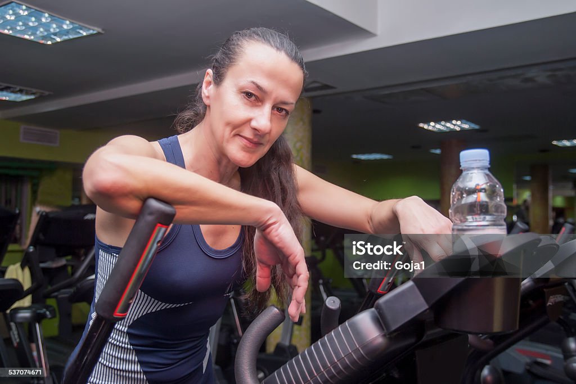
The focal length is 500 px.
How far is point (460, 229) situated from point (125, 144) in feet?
1.58

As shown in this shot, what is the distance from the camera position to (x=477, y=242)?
1.62 feet

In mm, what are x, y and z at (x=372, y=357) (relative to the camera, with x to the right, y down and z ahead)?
(86, 168, 504)

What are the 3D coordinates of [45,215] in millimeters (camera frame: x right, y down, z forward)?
(-1556, 151, 3178)

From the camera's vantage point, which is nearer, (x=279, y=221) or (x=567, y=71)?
(x=279, y=221)

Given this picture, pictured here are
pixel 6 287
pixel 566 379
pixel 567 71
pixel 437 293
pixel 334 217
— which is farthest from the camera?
pixel 567 71

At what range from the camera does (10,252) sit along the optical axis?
19.1 feet

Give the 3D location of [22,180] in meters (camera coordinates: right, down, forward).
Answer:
(-3.38, -0.14, 6.31)

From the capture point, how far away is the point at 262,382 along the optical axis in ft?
2.08

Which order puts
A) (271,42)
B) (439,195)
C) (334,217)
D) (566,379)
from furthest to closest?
(439,195)
(566,379)
(334,217)
(271,42)

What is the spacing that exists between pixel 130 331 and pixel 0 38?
3156mm

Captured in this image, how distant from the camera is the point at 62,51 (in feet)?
11.9

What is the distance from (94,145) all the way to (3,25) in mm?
3480

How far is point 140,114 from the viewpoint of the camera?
533 cm

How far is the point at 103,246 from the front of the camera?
0.95 m

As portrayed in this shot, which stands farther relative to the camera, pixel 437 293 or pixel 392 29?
pixel 392 29

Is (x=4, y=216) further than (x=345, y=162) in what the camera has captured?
No

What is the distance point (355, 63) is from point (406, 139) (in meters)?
2.64

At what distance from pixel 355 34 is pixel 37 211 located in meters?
2.42

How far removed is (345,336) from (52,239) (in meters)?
3.17

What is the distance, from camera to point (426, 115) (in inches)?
203

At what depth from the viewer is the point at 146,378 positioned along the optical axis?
3.34 feet

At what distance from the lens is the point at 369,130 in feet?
19.1
